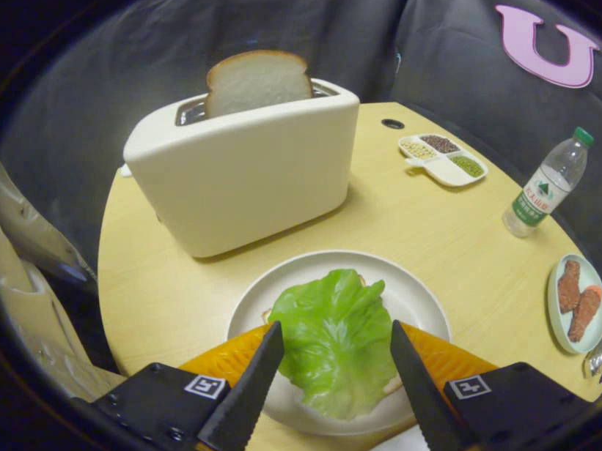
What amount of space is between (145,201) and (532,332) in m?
0.620

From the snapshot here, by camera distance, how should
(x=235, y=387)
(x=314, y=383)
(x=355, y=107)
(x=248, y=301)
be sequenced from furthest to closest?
(x=248, y=301) → (x=355, y=107) → (x=314, y=383) → (x=235, y=387)

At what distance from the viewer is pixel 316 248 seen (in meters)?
0.274

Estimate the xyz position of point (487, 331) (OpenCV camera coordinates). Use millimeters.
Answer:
(203, 139, 184)

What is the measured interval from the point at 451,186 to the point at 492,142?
321mm

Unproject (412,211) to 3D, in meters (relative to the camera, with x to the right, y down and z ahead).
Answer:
(0.150, -0.022, 0.301)

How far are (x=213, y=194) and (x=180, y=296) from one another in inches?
5.71

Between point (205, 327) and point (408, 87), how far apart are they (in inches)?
31.76

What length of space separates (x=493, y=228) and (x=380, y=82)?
0.642 meters

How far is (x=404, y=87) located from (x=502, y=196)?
50.3 cm

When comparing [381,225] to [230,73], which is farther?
[381,225]

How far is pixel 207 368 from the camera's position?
0.275 feet

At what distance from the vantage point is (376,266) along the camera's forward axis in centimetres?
22.4

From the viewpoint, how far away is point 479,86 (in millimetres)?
373

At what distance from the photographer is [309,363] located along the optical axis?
136 mm

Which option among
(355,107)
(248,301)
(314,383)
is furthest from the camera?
(248,301)

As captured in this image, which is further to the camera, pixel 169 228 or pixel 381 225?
pixel 381 225

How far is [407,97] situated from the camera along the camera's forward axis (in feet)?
1.933

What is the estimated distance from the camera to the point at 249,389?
0.074 m

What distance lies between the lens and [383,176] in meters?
0.349

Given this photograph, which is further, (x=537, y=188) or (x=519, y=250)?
(x=519, y=250)

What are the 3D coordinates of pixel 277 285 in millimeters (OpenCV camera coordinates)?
(-24, 65, 224)

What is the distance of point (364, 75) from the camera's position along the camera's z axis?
23.11 inches
